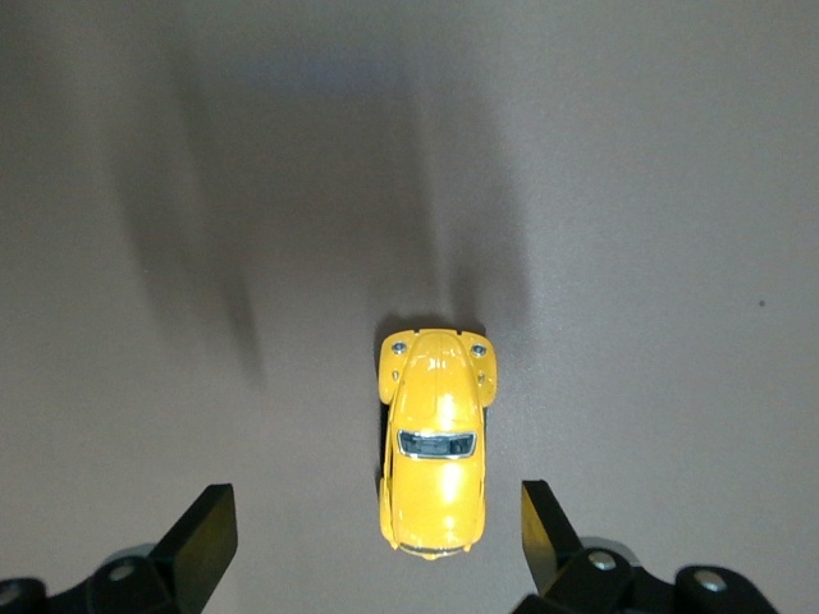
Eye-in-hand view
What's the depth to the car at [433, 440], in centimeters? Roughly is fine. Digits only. 18
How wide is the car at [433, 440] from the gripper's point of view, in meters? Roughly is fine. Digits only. 0.04
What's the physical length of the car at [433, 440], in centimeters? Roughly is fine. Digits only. 9
